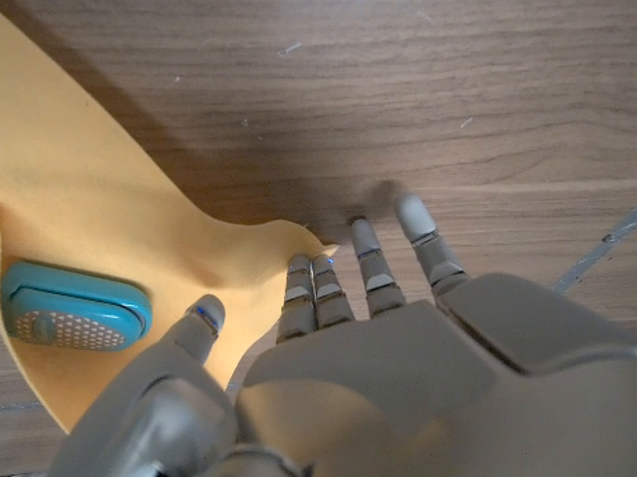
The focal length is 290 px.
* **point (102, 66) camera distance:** 98 mm
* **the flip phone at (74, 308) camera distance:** 130 mm
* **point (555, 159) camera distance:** 164 mm
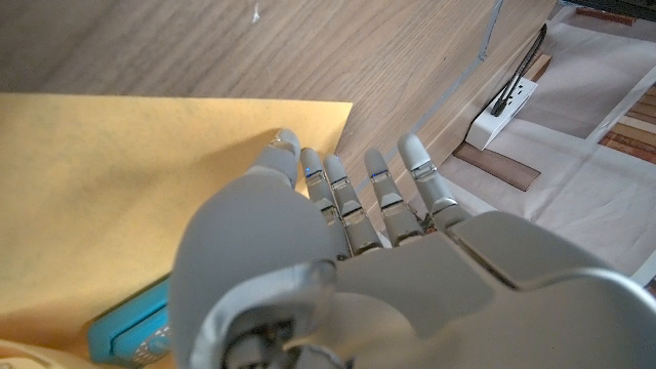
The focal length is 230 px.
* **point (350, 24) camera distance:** 116 mm
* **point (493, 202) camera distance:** 468 mm
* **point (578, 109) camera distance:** 470 mm
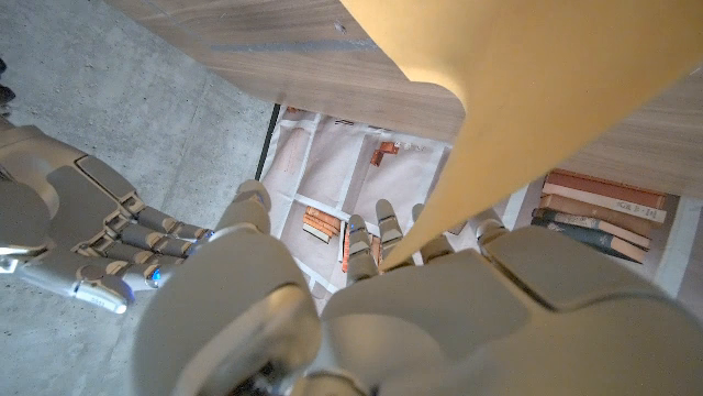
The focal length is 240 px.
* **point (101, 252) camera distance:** 213 mm
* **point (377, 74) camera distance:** 330 mm
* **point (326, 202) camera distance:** 618 mm
